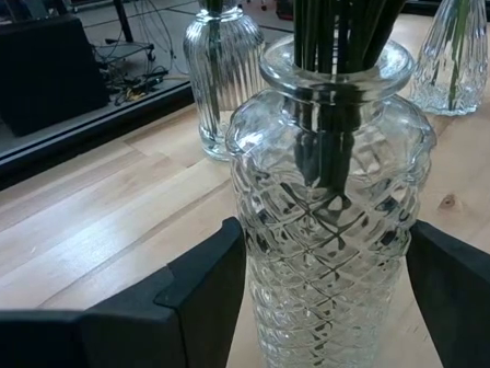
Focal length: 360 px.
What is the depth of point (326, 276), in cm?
9.9
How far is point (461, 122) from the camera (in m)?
0.323
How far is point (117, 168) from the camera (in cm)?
29.1
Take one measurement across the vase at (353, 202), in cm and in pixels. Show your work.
Physical size ≈ 5.0 cm
Opposite edges: (236, 202), (418, 202)
Size in pixels = 418 − 236 = 182 px
